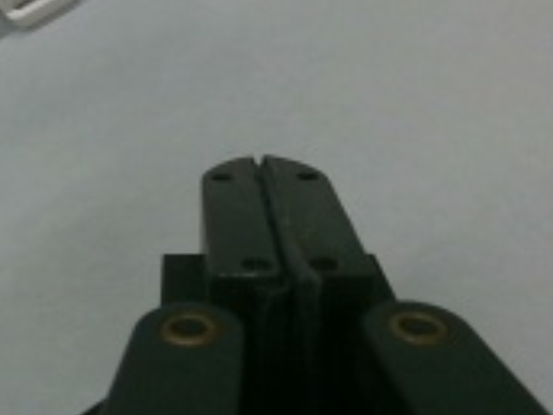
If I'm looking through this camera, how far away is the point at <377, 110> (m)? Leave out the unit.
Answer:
0.16
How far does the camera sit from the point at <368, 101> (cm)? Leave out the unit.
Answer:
16
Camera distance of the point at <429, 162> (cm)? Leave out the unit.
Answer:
16
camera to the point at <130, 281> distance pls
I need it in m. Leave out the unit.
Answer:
0.15
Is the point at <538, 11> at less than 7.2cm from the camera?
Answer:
no
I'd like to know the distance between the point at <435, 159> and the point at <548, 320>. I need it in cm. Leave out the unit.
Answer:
4
